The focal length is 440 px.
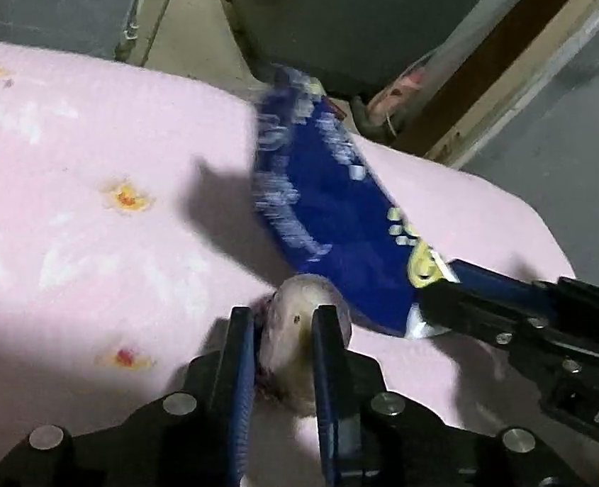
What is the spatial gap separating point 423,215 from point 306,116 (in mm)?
117

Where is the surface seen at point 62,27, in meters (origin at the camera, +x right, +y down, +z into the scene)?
(-0.313, -0.282, 0.462)

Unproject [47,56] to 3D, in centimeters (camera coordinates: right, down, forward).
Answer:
(-9.9, -7.2, 13.8)

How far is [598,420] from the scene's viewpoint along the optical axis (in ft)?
0.342

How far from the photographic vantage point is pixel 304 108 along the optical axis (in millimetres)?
116

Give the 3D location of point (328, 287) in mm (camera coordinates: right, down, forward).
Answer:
(9, 13, 130)

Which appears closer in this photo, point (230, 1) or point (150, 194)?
point (150, 194)

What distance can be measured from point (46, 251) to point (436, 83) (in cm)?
114.5

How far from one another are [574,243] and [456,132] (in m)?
0.364

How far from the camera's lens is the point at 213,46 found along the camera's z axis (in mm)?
1096

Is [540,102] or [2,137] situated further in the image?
[540,102]

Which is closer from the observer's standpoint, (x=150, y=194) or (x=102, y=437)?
(x=102, y=437)

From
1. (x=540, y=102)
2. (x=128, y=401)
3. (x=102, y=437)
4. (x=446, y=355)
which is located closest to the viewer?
(x=102, y=437)

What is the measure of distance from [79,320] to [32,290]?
14 millimetres

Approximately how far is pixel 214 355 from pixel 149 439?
0.107ft

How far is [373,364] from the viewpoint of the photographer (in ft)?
0.335

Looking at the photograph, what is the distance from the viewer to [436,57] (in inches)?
43.56

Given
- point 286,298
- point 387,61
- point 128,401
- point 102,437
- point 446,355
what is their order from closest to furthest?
point 102,437 < point 128,401 < point 286,298 < point 446,355 < point 387,61

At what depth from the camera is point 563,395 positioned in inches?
4.68

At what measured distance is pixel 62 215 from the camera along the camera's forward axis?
10.8 centimetres

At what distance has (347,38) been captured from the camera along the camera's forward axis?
1030 mm

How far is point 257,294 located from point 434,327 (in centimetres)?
7.8

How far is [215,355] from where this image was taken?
0.100 meters
